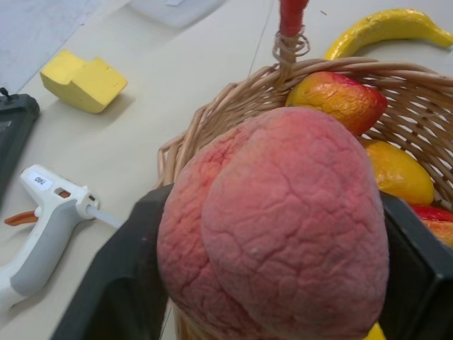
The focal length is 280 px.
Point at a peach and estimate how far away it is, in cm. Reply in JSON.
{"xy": [275, 226], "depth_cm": 5.4}
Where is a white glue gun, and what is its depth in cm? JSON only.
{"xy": [42, 226], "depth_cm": 22.9}
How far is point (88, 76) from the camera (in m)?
0.32
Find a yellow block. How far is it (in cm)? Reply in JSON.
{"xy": [83, 81], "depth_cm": 31.7}
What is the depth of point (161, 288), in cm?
6.9
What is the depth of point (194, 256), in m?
0.06
